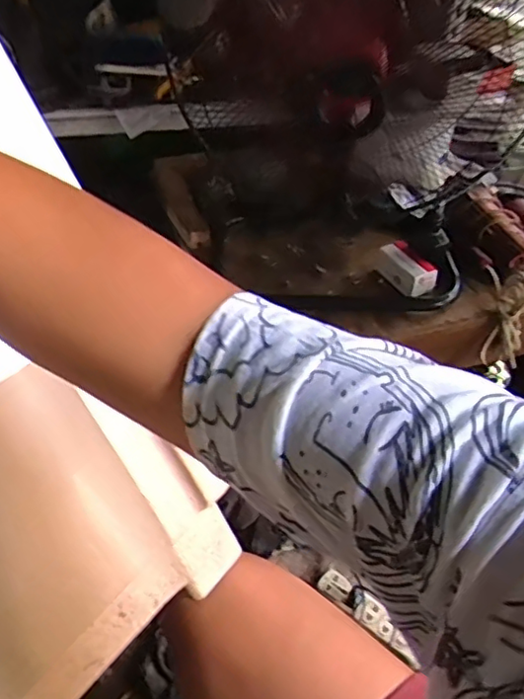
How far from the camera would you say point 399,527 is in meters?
0.220

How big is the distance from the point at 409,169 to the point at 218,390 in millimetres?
907

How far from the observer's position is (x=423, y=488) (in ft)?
0.694

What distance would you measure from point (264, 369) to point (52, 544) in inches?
10.89

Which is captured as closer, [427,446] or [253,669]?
[427,446]

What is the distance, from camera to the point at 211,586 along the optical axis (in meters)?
0.524

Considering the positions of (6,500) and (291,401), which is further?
(6,500)

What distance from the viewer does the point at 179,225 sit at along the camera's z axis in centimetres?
107.2

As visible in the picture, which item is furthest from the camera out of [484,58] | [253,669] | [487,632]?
[484,58]

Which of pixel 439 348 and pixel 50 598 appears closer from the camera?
pixel 50 598

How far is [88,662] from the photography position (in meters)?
0.453

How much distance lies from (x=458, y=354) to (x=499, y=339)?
66 millimetres

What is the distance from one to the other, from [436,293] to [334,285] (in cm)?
15.7

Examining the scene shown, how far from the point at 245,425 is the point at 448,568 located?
3.65 inches

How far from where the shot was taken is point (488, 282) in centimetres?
96.6

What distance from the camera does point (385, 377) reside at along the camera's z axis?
0.238 m

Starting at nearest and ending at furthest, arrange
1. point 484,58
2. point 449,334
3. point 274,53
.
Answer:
point 449,334
point 484,58
point 274,53

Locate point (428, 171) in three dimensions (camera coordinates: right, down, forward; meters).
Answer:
(0.289, -0.309, 1.062)

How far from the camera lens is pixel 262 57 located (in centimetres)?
119.0

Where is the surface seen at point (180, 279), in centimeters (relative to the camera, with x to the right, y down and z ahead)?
(-3.7, -3.1, 27.1)

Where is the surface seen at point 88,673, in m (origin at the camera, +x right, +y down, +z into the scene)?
(-0.132, 0.246, 0.453)

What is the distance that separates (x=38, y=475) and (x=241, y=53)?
3.530 ft

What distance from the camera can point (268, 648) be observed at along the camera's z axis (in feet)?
1.719
